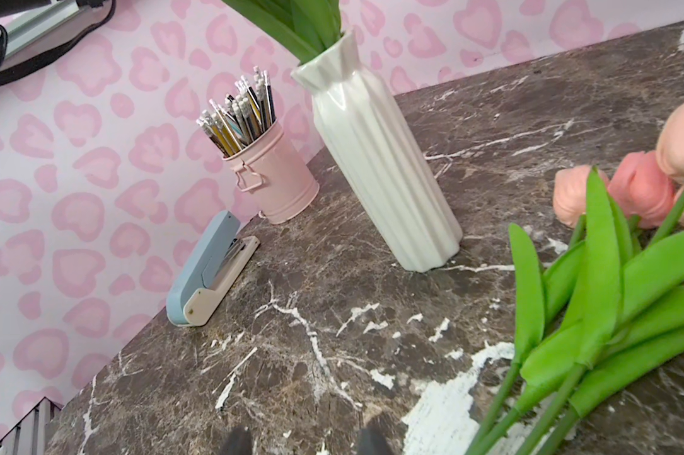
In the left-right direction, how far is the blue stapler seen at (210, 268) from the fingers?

11.6 cm to the left

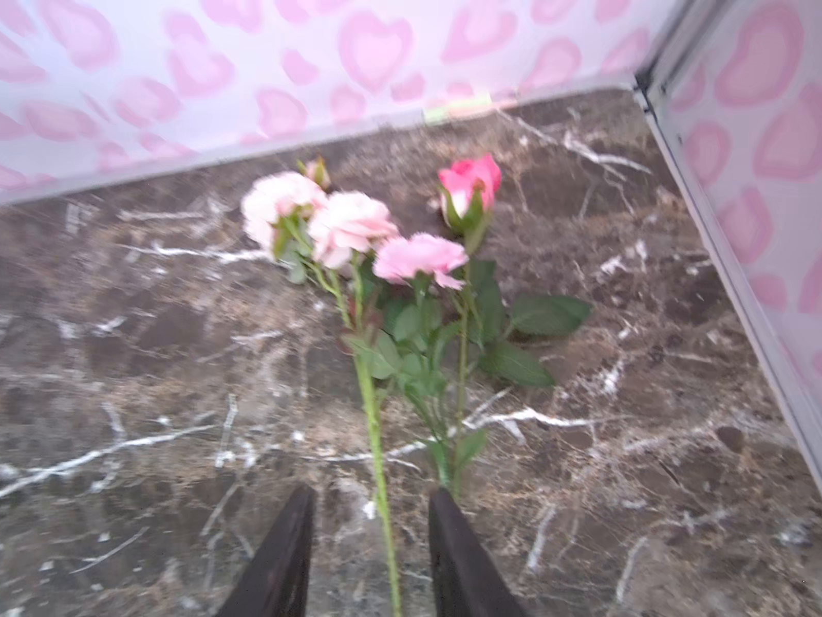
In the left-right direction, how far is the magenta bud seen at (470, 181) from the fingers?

8.2 cm to the right

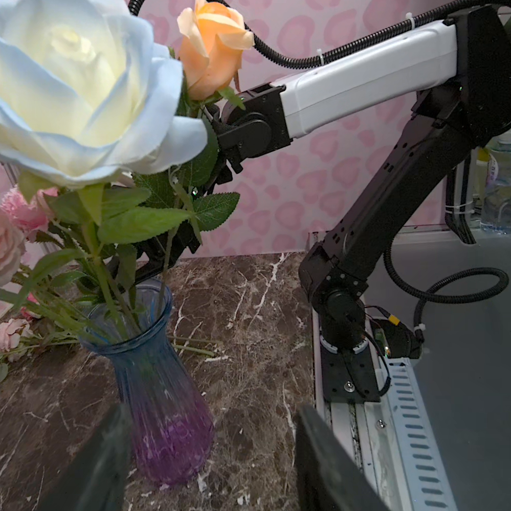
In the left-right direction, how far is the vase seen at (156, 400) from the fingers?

5.8 cm to the left

